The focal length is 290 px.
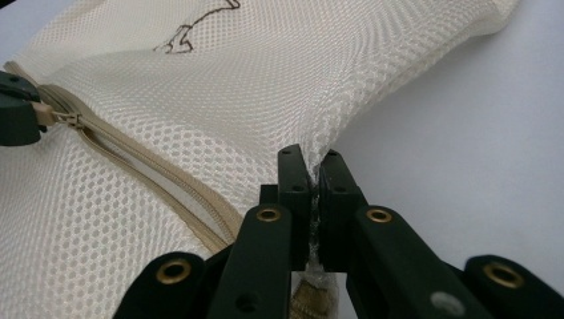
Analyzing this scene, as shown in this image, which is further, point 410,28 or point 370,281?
point 410,28

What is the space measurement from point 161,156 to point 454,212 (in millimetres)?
142

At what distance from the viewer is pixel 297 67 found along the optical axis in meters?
0.196

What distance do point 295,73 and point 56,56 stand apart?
244 mm

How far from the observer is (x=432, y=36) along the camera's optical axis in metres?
0.134

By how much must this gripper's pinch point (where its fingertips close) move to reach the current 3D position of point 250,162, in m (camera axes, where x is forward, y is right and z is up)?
(0.007, -0.021, 0.005)

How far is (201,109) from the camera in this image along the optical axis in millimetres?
169

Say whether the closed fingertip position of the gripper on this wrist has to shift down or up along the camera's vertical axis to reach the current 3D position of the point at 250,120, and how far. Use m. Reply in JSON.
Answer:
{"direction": "up", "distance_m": 0.029}

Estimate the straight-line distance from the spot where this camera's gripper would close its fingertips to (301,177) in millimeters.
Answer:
27

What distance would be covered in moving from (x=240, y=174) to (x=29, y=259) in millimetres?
107

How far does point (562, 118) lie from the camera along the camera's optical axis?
6.31 inches

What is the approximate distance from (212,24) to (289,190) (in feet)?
0.679

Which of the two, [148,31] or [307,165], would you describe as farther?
[148,31]

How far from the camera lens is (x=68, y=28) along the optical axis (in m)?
0.286

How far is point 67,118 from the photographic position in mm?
159

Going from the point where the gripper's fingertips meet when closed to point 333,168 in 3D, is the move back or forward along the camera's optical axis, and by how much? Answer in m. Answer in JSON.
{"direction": "back", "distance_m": 0.022}

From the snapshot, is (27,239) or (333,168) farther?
(27,239)

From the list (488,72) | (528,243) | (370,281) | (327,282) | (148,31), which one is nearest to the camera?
(370,281)

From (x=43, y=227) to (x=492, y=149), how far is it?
235mm

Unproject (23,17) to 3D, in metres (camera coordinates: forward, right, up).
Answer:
(0.383, -0.343, 0.188)

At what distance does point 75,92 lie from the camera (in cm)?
17.6

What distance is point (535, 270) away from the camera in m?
0.122

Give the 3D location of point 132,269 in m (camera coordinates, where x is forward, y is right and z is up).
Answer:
(0.110, -0.057, -0.042)

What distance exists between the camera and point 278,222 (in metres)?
0.068

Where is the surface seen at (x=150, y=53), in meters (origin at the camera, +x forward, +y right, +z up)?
(0.237, -0.107, 0.087)

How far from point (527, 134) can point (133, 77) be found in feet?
0.793

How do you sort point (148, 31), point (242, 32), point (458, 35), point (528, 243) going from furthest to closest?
point (148, 31)
point (242, 32)
point (458, 35)
point (528, 243)
